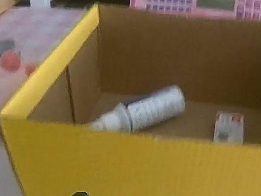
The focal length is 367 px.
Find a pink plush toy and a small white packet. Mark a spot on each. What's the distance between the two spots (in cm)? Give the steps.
Pink plush toy: pixel (6, 74), depth ≈ 35.8 cm
Small white packet: pixel (229, 126), depth ≈ 39.3 cm
Gap in the image plane ≈ 24.5 cm
Depth gap = 39.3 − 35.8 = 3.5 cm
Total distance = √(gap in the image plane² + depth gap²) = √(24.5² + 3.5²) = 24.7 cm
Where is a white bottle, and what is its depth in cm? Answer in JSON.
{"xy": [147, 108], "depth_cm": 39.1}
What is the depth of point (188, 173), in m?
0.236
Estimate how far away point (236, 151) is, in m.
0.221
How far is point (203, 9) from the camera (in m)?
0.652
